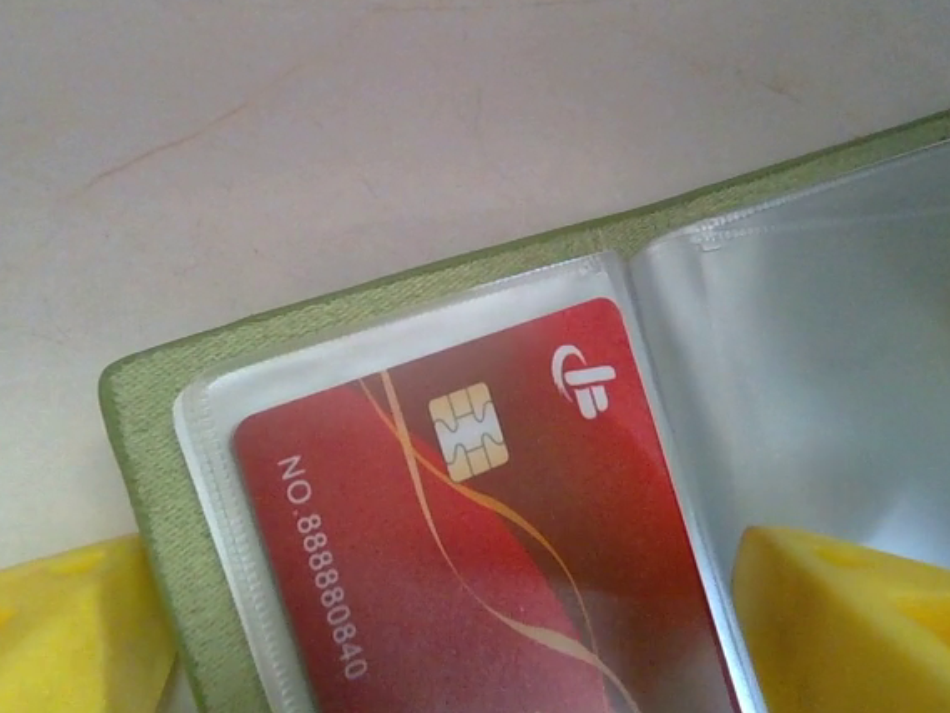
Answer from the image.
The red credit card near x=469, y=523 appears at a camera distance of 8 centimeters.
